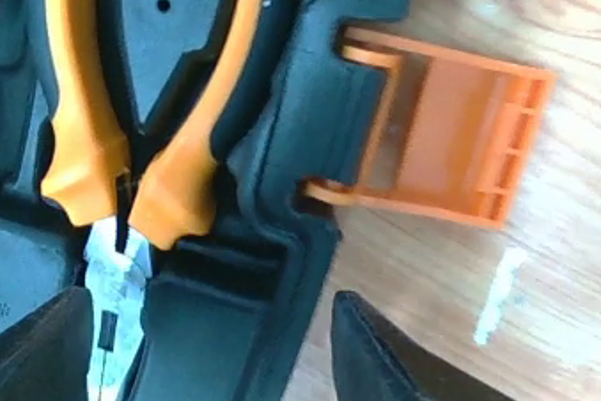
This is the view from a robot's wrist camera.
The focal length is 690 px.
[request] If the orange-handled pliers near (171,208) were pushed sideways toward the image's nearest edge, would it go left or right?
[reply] left
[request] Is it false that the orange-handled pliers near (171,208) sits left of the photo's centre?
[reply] no
